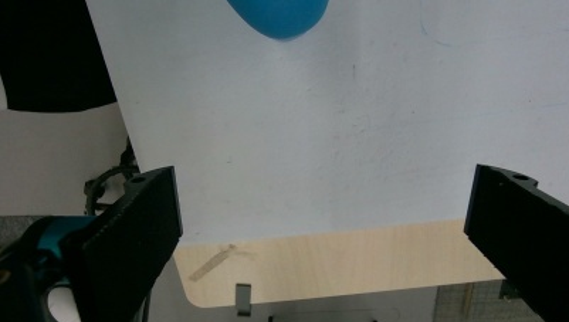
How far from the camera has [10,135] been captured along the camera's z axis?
3.070ft

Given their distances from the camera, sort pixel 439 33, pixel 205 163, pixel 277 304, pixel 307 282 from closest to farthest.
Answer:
pixel 439 33, pixel 205 163, pixel 307 282, pixel 277 304

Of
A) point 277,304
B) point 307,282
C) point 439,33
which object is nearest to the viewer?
point 439,33

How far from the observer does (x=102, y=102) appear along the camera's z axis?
40.0 cm

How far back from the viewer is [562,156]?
0.323m

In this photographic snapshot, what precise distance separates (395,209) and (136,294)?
31.6 centimetres

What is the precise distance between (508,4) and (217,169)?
0.318 m

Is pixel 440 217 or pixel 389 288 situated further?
pixel 389 288

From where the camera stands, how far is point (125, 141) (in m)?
0.936

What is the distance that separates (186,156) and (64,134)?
830 mm

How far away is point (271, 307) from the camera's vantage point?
1175mm

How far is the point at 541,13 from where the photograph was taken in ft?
0.904

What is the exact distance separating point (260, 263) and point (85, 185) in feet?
2.712

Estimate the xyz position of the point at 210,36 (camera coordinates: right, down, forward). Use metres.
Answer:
(-0.068, -0.116, 0.285)

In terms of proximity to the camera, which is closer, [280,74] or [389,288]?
[280,74]

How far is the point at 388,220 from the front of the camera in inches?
13.82

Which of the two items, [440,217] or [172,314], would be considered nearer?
[440,217]

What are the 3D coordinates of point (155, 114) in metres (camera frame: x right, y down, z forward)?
(-0.130, -0.047, 0.311)

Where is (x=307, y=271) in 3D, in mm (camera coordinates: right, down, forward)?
(29, 143, 396)

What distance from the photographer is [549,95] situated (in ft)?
0.988

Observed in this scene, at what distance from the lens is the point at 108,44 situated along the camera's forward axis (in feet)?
0.947

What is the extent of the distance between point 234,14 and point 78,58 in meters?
0.207

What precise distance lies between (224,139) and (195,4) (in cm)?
12.8
